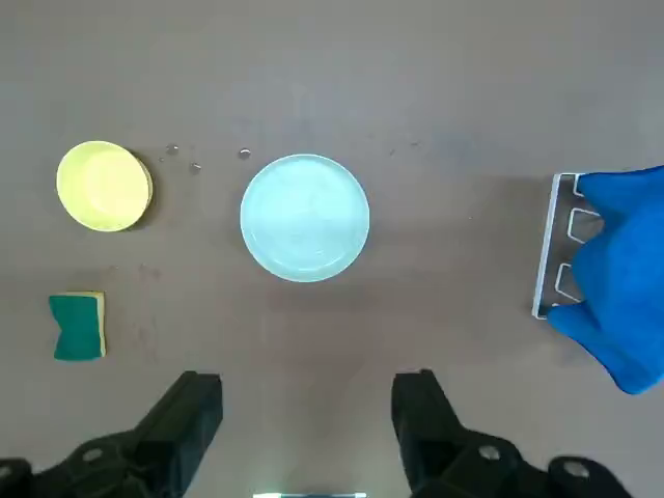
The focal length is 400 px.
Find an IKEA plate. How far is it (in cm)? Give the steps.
Position in the image: (305, 217)
Edge pixels: (259, 172), (350, 264)
Apparent span = √((350 − 259)² + (264 − 172)²) = 129 px
True span ≈ 18.4 cm
Distance from the camera = focal length × true span / apparent span = 400 × 18.4 / 129 = 57.1 cm
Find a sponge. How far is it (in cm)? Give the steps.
Position in the image: (78, 326)
Edge pixels: (58, 327), (103, 326)
Apparent span = √((103 − 58)² + (327 − 326)²) = 45 px
True span ≈ 6.7 cm
Distance from the camera = focal length × true span / apparent span = 400 × 6.7 / 45 = 59.6 cm
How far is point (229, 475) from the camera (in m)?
0.684
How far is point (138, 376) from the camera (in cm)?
63.8
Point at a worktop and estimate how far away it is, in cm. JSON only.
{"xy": [436, 92], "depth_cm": 55.9}
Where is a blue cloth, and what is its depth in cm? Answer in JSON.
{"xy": [623, 270], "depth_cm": 46.4}
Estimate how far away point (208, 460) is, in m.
0.676
